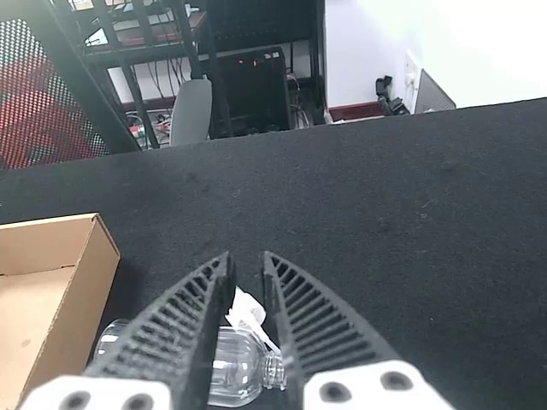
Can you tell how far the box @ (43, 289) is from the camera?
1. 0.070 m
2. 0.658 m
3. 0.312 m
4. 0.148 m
3.
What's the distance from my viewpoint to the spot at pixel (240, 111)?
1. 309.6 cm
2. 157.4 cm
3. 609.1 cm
2.
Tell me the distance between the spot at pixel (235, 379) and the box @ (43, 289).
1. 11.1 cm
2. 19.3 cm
2.
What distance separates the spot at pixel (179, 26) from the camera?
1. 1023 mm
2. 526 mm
1.
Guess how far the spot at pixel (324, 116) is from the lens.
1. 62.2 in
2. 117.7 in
1.
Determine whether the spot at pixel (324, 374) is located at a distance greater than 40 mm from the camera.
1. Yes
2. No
1.
